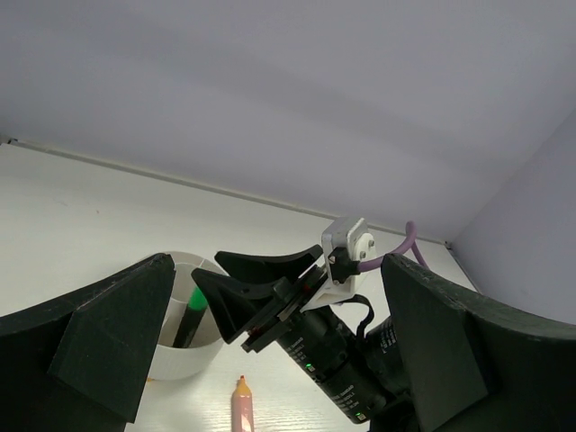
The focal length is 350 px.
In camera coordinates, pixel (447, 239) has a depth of 110.0 centimeters.
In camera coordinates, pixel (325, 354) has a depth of 29.5 centimeters.
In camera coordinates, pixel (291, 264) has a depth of 32.8 centimeters.
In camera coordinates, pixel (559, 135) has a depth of 87.5 centimeters.
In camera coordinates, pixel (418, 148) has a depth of 85.7 centimeters.
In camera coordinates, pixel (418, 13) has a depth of 66.1 centimeters.
